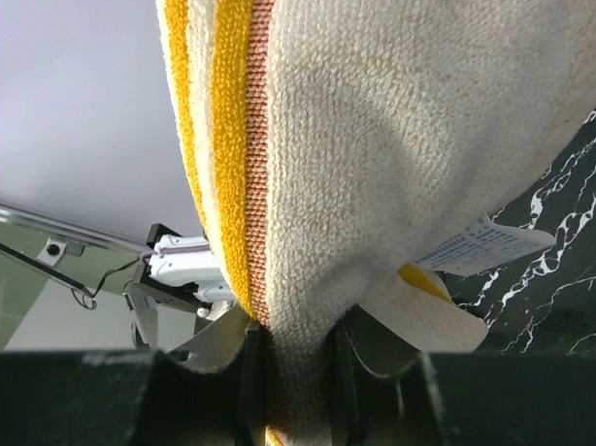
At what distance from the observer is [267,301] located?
8.9cm

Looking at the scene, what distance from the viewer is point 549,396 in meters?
0.031

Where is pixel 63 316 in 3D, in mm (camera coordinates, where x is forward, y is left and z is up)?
(1618, 1004, -402)

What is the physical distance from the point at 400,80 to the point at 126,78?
705 mm

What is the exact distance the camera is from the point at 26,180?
32.08 inches

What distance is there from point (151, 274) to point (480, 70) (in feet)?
1.657

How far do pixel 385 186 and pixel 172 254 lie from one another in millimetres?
468

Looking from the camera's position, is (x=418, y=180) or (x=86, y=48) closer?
(x=418, y=180)

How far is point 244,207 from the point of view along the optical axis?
0.270 feet

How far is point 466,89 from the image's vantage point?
0.078 meters

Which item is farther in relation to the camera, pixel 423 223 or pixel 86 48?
pixel 86 48

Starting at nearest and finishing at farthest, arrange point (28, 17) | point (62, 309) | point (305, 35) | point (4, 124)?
point (305, 35), point (28, 17), point (4, 124), point (62, 309)

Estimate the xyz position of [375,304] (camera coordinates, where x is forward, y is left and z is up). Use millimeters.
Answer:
(120, -25, -26)

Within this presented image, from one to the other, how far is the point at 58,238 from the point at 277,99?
0.872m

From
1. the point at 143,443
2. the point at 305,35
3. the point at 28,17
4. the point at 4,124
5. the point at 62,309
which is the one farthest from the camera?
the point at 62,309

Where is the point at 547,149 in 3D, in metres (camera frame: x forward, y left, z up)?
(0.095, -0.063, 0.019)

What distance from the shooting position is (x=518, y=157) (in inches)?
3.57

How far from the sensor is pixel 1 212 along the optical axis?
33.47 inches

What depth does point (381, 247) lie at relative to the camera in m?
0.087

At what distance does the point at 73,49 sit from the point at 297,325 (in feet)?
2.375

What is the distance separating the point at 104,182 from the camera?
0.822 m

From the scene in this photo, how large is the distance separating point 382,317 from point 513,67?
0.076 meters
